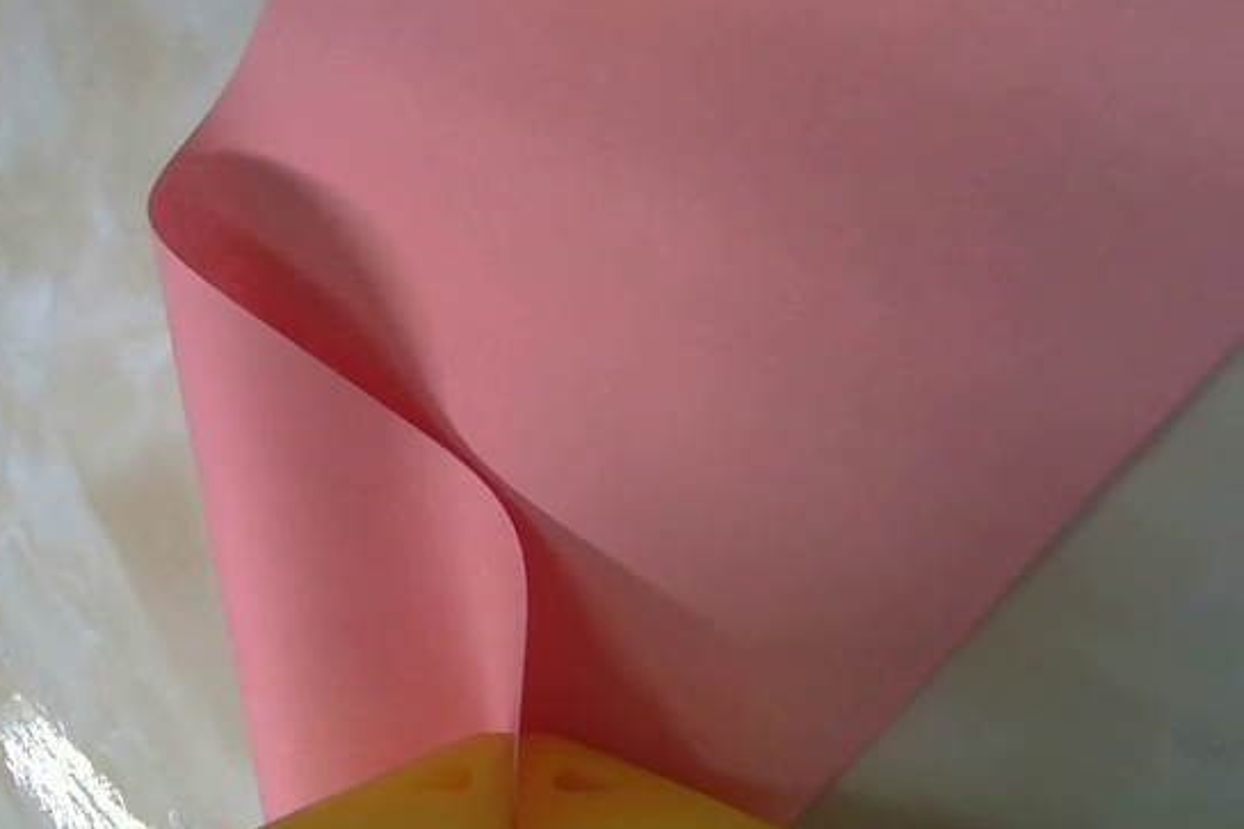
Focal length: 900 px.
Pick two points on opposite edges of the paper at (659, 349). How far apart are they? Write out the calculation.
Real size ≈ 10.3 cm
Edges: (176, 349), (1226, 349)
Apparent size = 1226 − 176 = 1050 px
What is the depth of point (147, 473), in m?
0.122
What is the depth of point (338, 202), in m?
0.096
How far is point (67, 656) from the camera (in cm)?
13.8
